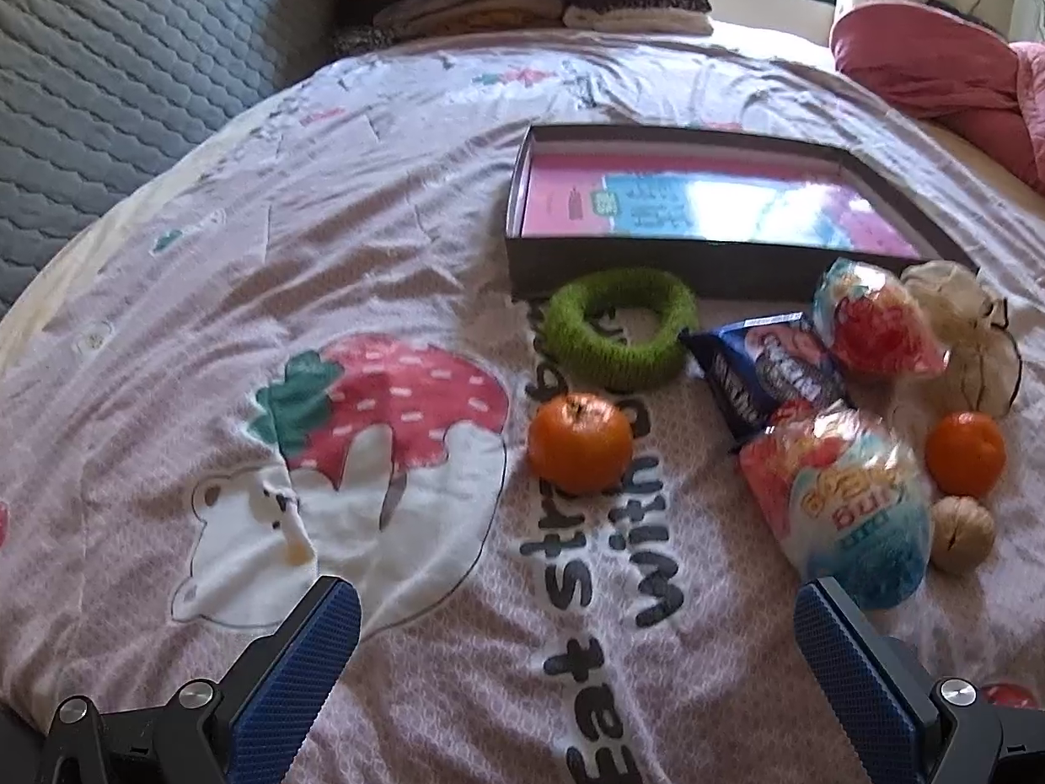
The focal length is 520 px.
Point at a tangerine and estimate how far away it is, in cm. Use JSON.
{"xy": [578, 448], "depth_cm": 17.9}
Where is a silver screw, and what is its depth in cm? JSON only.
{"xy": [957, 692], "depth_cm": 6.0}
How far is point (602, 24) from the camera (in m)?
0.968
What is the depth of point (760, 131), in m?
0.486
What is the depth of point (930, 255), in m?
0.301
